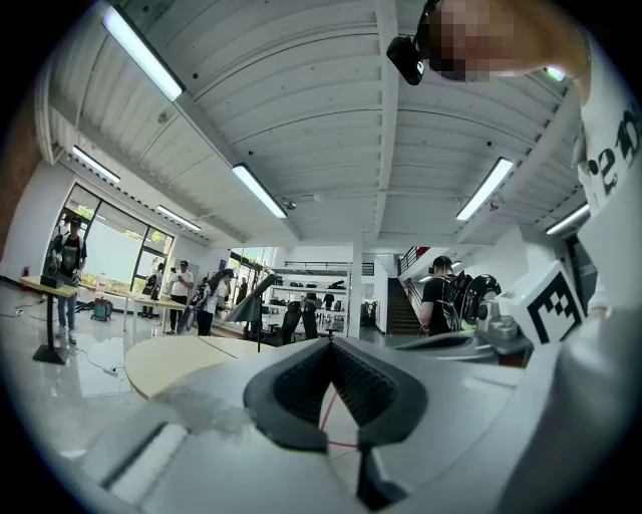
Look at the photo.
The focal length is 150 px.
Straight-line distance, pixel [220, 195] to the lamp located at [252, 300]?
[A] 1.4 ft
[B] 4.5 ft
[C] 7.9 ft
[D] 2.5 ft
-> [C]
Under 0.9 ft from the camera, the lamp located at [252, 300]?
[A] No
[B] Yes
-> [A]
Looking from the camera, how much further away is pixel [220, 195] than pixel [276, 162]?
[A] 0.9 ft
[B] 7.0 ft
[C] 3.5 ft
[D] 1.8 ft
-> [D]
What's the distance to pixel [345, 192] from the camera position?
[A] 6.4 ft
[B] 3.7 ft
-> [A]
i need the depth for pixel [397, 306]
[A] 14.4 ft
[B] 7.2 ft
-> [A]
